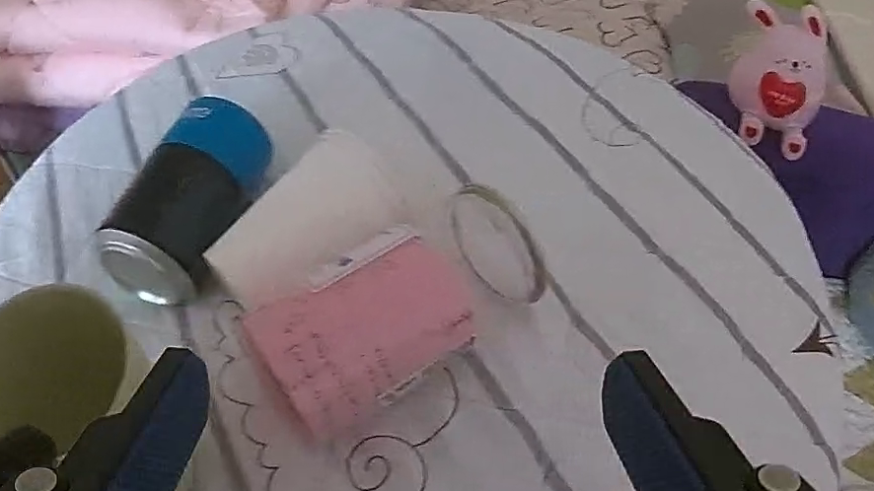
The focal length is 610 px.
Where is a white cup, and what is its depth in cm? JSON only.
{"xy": [339, 194], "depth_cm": 29.1}
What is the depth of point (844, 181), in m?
0.58
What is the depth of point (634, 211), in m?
0.35
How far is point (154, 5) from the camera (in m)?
0.90
